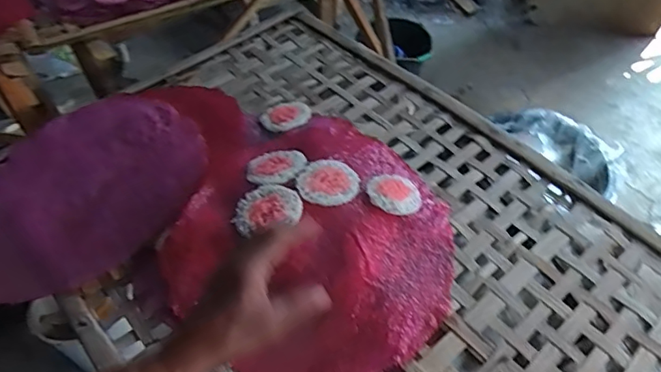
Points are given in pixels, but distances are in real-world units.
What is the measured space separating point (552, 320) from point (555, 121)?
1291 millimetres

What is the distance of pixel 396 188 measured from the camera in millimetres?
657

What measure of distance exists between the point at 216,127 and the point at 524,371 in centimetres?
55.7

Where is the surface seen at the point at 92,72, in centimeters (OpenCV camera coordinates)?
(-48.7, -23.6, 113.3)

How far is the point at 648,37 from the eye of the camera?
7.410 feet

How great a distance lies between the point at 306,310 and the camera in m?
0.463

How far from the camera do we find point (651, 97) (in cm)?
198.8

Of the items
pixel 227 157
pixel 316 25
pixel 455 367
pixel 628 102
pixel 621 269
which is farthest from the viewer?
pixel 628 102

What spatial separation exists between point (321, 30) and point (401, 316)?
2.023 feet

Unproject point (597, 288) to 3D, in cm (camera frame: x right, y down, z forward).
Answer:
(32.1, 12.4, 57.2)

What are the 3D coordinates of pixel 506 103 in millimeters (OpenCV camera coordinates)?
(769, -358, 2129)

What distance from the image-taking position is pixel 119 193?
0.734m

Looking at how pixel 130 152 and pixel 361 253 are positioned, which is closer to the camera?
pixel 361 253

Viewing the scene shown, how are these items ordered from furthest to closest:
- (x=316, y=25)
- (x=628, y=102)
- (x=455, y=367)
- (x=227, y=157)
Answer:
(x=628, y=102) > (x=316, y=25) > (x=227, y=157) > (x=455, y=367)

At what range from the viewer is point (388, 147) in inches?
29.12

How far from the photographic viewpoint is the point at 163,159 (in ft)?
2.480

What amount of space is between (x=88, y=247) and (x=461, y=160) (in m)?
0.511

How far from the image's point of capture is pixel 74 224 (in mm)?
724

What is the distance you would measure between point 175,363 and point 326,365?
0.166 meters

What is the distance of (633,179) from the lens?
173.5 centimetres

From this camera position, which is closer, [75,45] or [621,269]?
[621,269]

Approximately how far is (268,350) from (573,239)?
15.82 inches

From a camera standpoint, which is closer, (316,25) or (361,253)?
(361,253)
